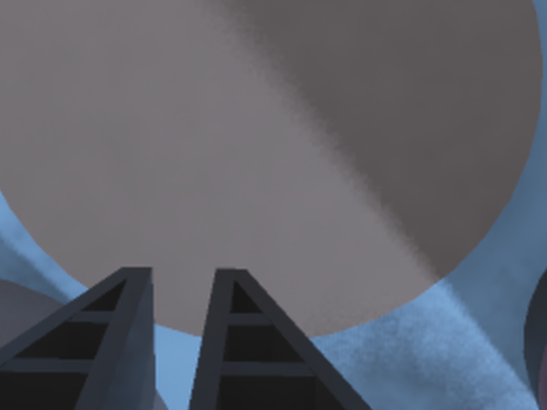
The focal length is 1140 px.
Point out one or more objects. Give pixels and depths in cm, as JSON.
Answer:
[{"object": "coaster", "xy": [255, 59], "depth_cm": 18.1}]

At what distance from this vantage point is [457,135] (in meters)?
0.185

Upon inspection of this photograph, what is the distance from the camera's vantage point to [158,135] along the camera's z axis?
0.610 ft

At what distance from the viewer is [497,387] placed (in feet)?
0.683

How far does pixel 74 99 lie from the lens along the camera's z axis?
0.184 metres
